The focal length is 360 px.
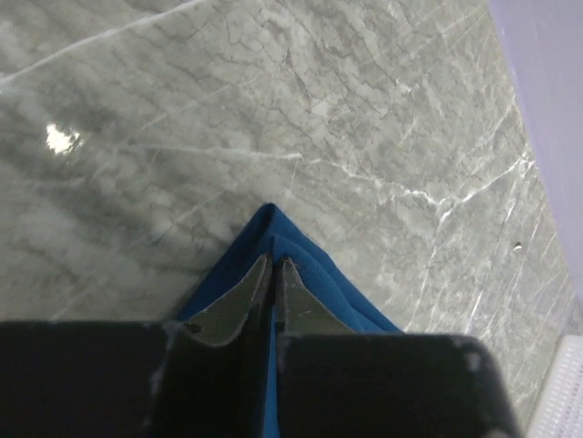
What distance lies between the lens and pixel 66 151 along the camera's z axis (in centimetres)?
12.8

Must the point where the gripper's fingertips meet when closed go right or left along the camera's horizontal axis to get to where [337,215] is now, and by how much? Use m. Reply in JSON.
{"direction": "right", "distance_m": 0.035}

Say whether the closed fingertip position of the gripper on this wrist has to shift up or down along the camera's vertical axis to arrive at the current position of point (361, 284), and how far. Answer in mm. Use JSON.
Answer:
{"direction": "down", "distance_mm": 27}

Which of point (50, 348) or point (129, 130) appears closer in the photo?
point (50, 348)

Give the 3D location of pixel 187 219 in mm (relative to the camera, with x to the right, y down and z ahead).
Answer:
(-47, -1, 162)

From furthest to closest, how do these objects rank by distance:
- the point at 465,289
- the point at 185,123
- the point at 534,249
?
1. the point at 534,249
2. the point at 465,289
3. the point at 185,123

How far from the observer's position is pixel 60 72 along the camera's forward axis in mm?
123

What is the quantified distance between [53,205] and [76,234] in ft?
0.04

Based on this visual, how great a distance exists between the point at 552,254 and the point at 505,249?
0.19 meters

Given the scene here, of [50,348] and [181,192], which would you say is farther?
[181,192]

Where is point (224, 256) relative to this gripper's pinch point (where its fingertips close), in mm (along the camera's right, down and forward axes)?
(-27, 0, 28)

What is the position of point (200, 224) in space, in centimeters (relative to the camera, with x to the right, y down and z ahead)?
(-4.2, 0.2, 16.7)

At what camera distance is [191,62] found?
15.0cm

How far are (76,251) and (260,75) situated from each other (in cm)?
11.2

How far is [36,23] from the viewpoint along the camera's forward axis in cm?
11.6

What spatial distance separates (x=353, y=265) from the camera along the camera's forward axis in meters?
0.24

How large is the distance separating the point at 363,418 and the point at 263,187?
16.1cm

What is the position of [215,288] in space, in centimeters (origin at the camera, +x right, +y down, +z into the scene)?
(-3.7, 3.3, 17.6)

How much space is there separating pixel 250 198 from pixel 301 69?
0.07 metres

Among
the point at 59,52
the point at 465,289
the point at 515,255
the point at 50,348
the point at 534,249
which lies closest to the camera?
the point at 50,348

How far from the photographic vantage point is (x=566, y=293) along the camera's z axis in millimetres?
634

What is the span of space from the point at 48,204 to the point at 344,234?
6.34 inches

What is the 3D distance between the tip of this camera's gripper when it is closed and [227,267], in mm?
39

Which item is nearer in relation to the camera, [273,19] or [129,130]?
[129,130]

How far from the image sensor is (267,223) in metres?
0.19

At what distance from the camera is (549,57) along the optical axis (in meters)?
0.31

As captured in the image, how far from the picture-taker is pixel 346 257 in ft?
0.78
